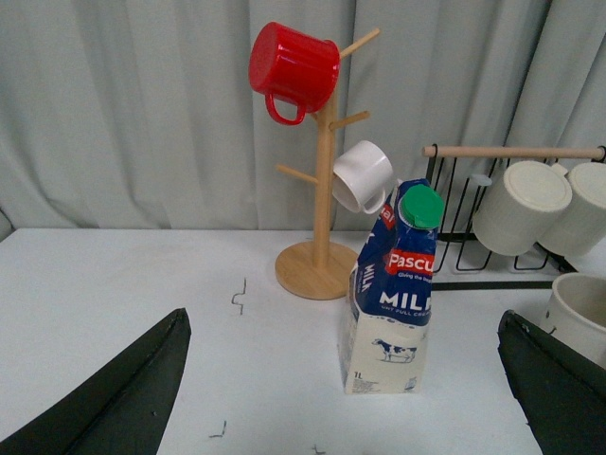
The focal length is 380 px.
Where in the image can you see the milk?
(x=389, y=283)

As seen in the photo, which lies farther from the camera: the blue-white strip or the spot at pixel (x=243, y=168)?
I don't see any blue-white strip in this image.

